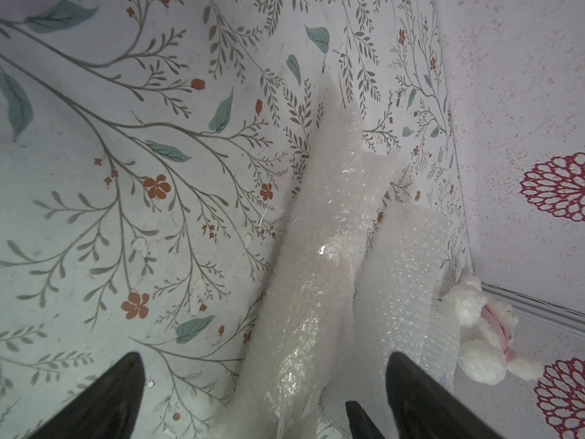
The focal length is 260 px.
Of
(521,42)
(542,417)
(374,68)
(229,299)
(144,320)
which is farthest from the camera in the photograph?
(542,417)

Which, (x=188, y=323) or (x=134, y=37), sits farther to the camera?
(x=188, y=323)

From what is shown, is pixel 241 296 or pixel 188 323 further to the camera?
pixel 241 296

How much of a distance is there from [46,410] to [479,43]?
58.7cm

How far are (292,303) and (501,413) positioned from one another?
0.88 meters

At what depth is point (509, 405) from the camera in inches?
29.25

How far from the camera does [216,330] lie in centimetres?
21.0

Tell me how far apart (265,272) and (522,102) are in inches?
18.56

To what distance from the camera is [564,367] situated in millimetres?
740

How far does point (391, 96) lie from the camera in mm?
318

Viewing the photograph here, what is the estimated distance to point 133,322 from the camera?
0.536 ft

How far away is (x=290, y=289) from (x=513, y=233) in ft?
2.29

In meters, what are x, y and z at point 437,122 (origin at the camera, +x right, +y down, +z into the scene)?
(0.214, -0.135, 0.408)

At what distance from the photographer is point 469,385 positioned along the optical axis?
2.639 ft

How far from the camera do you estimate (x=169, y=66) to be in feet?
0.49

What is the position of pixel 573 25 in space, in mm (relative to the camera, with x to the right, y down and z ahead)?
(323, -210, 333)

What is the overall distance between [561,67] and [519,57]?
0.156 ft

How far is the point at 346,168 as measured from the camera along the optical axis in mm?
212

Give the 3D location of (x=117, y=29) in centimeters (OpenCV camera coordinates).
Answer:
(-9.4, -9.6, 13.0)

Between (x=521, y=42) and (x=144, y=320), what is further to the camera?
(x=521, y=42)

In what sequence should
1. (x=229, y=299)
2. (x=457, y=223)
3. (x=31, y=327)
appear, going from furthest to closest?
(x=457, y=223) > (x=229, y=299) > (x=31, y=327)

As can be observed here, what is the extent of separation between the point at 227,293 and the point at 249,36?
0.605 feet

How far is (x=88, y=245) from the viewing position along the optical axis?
139 millimetres
